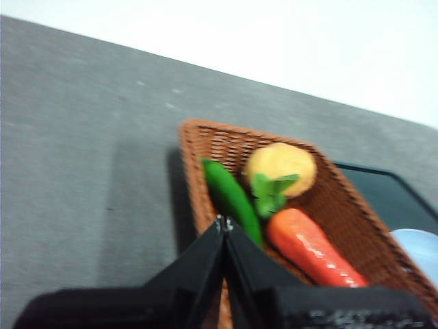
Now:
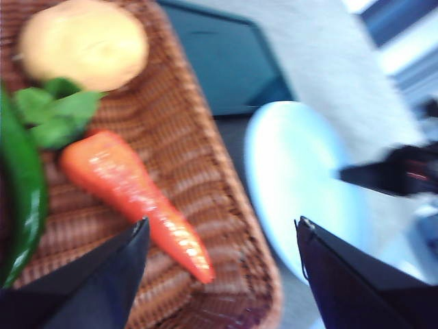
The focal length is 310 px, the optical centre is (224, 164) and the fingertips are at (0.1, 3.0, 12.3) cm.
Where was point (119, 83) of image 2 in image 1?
[298, 191]
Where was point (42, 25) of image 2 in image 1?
[260, 152]
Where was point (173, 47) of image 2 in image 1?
[334, 169]
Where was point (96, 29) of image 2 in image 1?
[289, 153]
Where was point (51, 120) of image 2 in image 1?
[265, 196]
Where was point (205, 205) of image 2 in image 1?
[382, 276]
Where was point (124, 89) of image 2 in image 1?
[299, 202]
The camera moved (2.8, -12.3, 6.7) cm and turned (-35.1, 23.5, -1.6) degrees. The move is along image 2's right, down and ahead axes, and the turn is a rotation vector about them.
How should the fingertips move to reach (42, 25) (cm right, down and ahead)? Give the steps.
Match in image 1: (260, 152)
Lens distortion: small
Corrected for the turn = (260, 152) rotated by (35.1, -23.5, 1.6) degrees = (121, -82)
Shift in y = -82 - 25 = -107 px
Pixels from centre = -82 - 164 = -246 px
Depth = (focal length * move down - pixels from centre * move ahead) / shift = (310 * (-12.3) - (-246) * 6.7) / (-107) = (-3813 - (-1648.2)) / (-107) = -2164.8 / (-107) = 20.2 cm
Right of the camera = (x - centre x) * depth / focal length = (42 - 224) * 20.2 / 310 = -11.9 cm
Down from the camera = (y - centre y) * depth / focal length = (25 - 164) * 20.2 / 310 = -9.1 cm
Offset = (right, down, depth) - fingertips = (-11.9, -9.1, 20.2) - (0.1, 3.0, 12.3) = (-12.0, -12.1, 7.9) cm
Between the fingers? no
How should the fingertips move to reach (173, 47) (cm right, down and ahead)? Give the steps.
Match in image 1: (334, 169)
Lens distortion: small
Corrected for the turn = (334, 169) rotated by (35.1, -23.5, 1.6) degrees = (209, -41)
Shift in y = -41 - 47 = -88 px
Pixels from centre = -41 - 164 = -205 px
Depth = (focal length * move down - pixels from centre * move ahead) / shift = (310 * (-12.3) - (-205) * 6.7) / (-88) = (-3813 - (-1373.5)) / (-88) = -2439.5 / (-88) = 27.7 cm
Right of the camera = (x - centre x) * depth / focal length = (173 - 224) * 27.7 / 310 = -4.6 cm
Down from the camera = (y - centre y) * depth / focal length = (47 - 164) * 27.7 / 310 = -10.5 cm
Offset = (right, down, depth) - fingertips = (-4.6, -10.5, 27.7) - (0.1, 3.0, 12.3) = (-4.7, -13.5, 15.4) cm
Between the fingers? no
